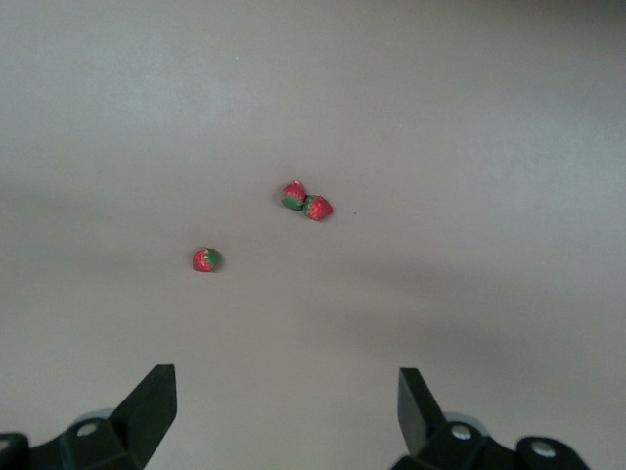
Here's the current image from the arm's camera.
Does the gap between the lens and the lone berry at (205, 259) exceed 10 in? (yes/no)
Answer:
yes
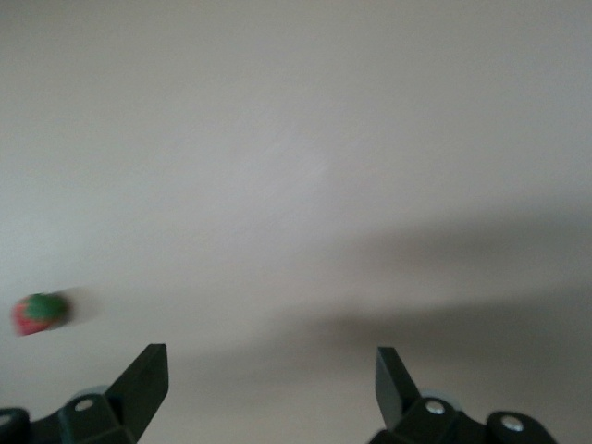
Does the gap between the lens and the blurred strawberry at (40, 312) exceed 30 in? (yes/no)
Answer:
no
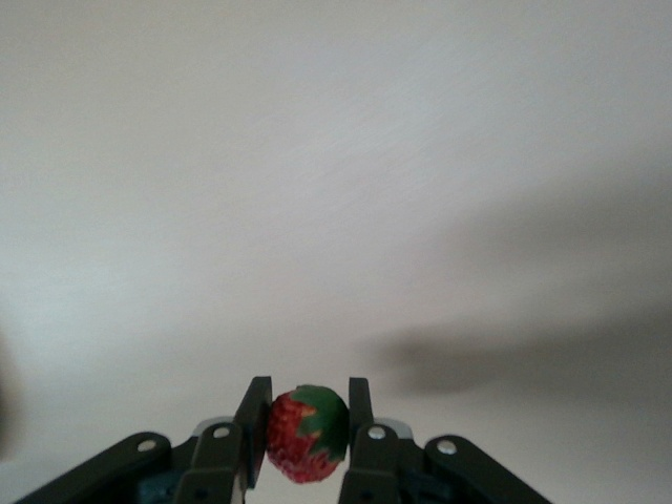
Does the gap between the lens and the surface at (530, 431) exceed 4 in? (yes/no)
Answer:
yes
